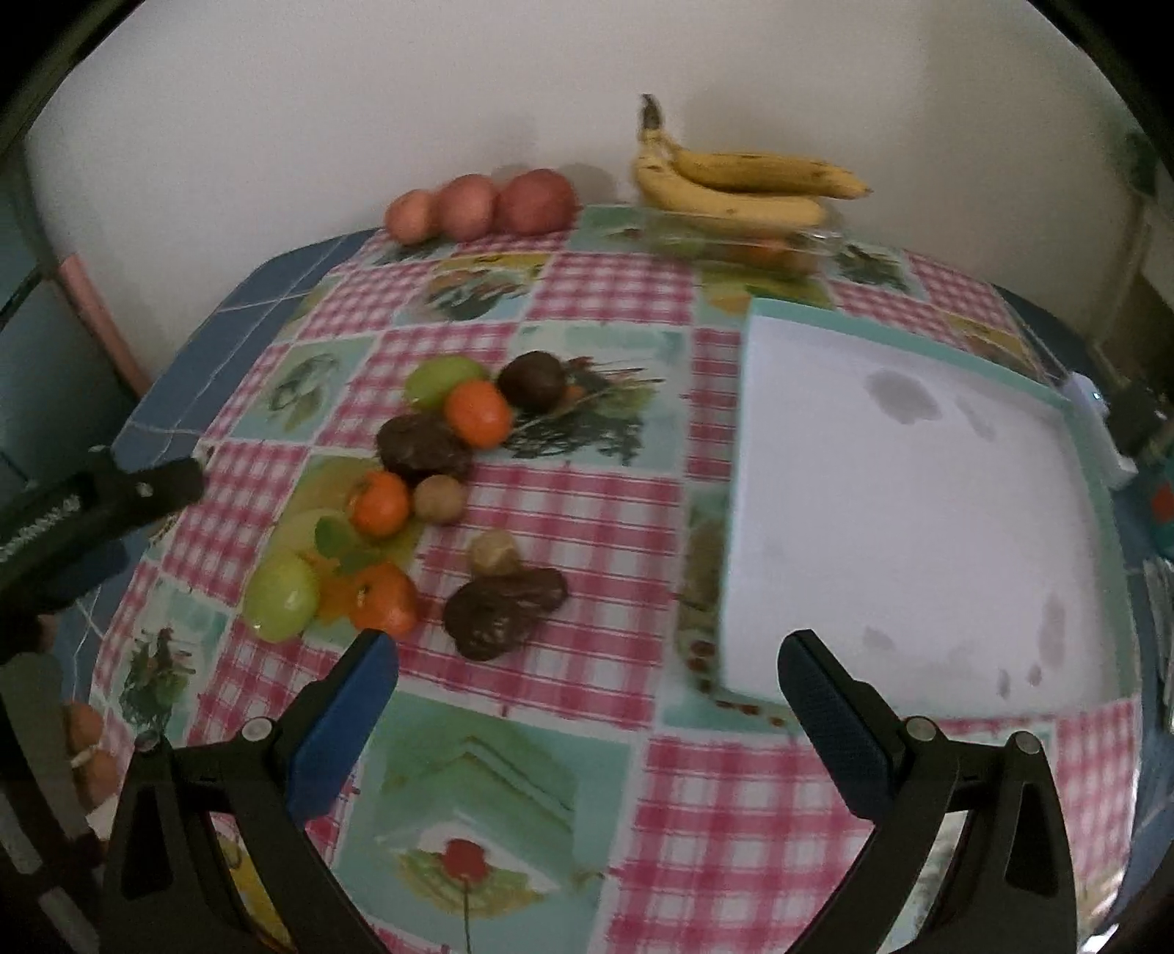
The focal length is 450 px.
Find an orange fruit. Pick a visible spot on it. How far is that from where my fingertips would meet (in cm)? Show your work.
Where the fingertips would meet: at (588, 628), depth ~ 12.9 cm
Orange fruit: at (478, 412), depth ~ 22.7 cm
Ahead = object depth - fingertip depth = 22.7 - 12.9 = 9.8 cm
Right of the fingertips ~ -5.6 cm
Down from the fingertips ~ -8.5 cm
Distance = sqrt(ahead**2 + right**2 + down**2) = sqrt(9.8**2 + (-5.6)**2 + (-8.5)**2) = 14.1 cm
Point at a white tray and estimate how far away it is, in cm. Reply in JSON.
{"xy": [919, 514], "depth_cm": 19.4}
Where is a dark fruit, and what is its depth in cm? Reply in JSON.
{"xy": [532, 382], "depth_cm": 24.2}
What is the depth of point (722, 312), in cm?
28.9
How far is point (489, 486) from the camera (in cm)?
23.8
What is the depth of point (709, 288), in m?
0.311
